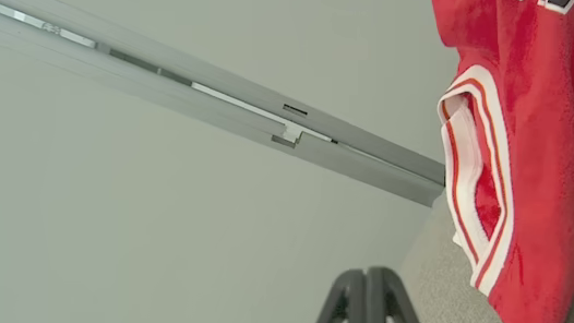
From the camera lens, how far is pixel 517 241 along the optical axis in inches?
9.38

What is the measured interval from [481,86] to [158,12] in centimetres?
51.9

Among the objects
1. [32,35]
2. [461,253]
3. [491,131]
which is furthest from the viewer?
[32,35]

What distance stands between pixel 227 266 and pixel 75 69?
0.334 meters

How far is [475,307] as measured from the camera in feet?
0.994

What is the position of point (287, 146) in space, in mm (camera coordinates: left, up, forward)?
(-3, 20, 754)

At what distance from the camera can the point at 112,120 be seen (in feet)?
2.478

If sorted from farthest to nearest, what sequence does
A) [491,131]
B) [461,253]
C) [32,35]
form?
[32,35] → [461,253] → [491,131]

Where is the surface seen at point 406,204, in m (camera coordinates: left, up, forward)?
(-0.176, -0.062, 0.772)

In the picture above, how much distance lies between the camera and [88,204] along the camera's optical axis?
79.0 centimetres

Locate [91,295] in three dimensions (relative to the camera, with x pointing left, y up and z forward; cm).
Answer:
(29.6, -20.4, 82.9)

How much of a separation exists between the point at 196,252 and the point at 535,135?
0.649 meters

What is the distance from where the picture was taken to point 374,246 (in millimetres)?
792

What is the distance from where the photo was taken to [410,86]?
2.386 ft

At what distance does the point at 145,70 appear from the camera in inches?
29.07

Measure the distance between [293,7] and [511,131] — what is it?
0.507 metres

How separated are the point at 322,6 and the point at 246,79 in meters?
0.134

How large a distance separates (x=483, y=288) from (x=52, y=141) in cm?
65.8

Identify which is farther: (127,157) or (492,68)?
(127,157)

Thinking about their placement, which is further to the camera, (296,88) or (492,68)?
(296,88)

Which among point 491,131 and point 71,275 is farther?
point 71,275

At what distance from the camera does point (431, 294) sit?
367mm

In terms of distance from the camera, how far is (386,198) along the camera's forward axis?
77.0cm
